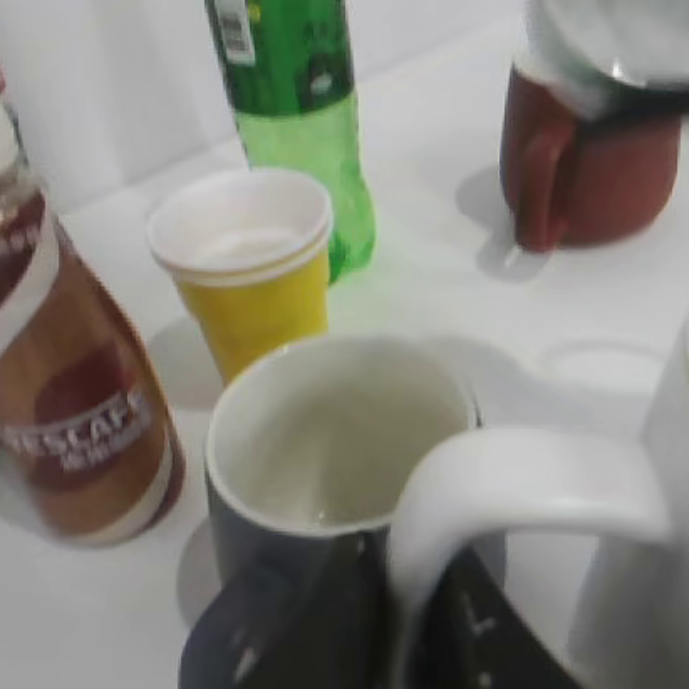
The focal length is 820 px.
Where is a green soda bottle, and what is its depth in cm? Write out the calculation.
Location: (292, 119)
Edge pixels: (241, 144), (358, 128)
Size in the image = sqrt((358 - 241)^2 + (144 - 128)^2) = 118 px
Physical size: about 5.5 cm
Distance = focal length * physical size / size in the image = 820 * 5.5 / 118 = 38.2 cm
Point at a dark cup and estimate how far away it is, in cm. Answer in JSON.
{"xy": [334, 461], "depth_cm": 28.2}
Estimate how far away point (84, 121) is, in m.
0.495
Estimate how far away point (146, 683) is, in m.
0.265
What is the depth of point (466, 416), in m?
0.226
